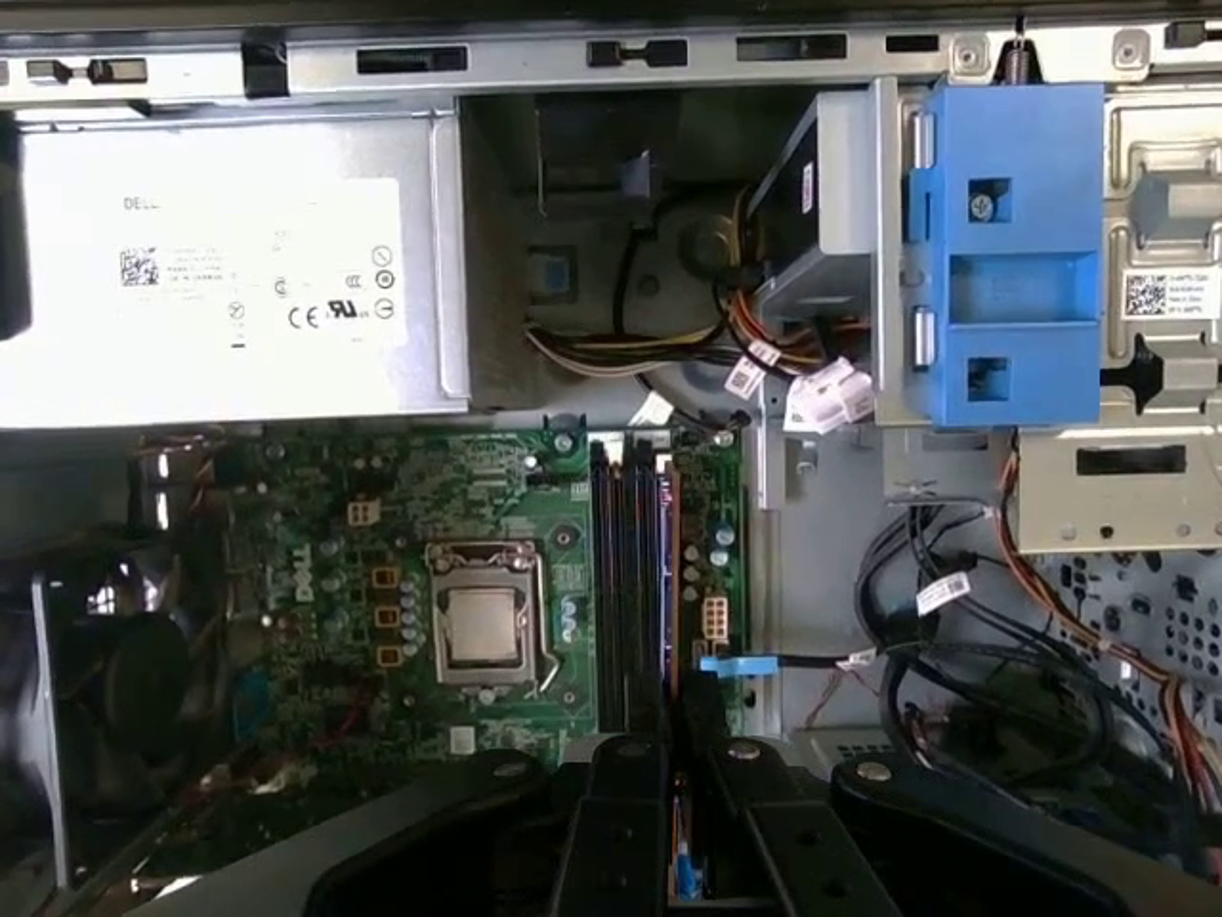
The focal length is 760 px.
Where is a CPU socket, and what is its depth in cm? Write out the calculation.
Position in the image: (489, 621)
Endpoints: (486, 544), (499, 684)
Size in pixels = √((499 − 486)² + (684 − 544)²) = 141 px
Physical size ≈ 6.5 cm
Depth = focal length × physical size / size in pixels = 760 × 6.5 / 141 = 35.0 cm
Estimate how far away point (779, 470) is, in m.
0.347
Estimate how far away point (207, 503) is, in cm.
31.4
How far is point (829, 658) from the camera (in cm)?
34.2
